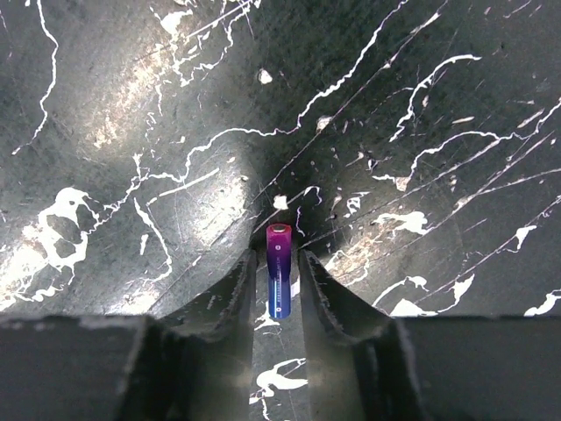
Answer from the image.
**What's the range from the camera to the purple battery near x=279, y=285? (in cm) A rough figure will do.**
15

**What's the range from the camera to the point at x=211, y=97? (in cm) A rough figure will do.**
13

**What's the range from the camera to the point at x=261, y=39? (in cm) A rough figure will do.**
12

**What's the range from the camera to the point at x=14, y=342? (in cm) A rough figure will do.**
3

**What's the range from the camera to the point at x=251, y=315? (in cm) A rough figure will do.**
13

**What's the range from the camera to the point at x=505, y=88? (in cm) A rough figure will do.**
12

